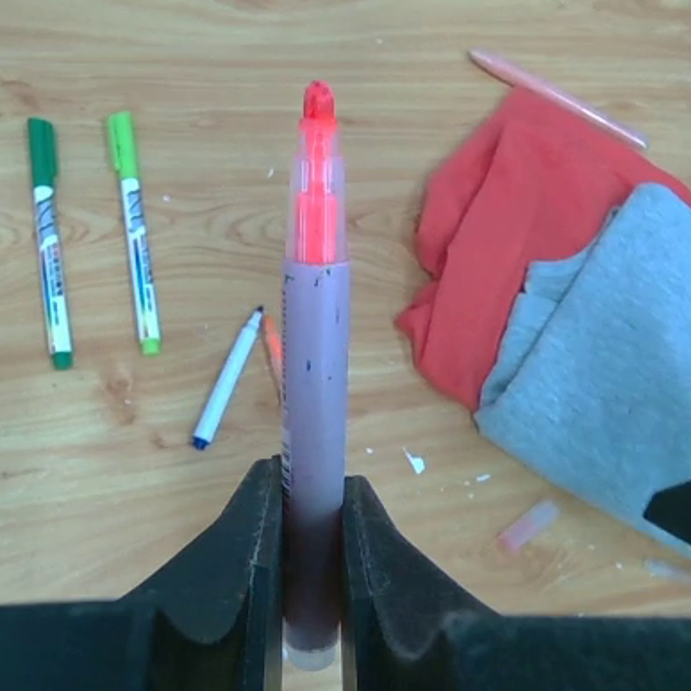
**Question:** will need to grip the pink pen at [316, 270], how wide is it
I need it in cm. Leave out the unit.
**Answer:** 1.0

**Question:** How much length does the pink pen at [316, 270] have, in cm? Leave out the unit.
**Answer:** 10.0

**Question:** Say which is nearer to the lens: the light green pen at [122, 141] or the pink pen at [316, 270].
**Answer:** pink pen

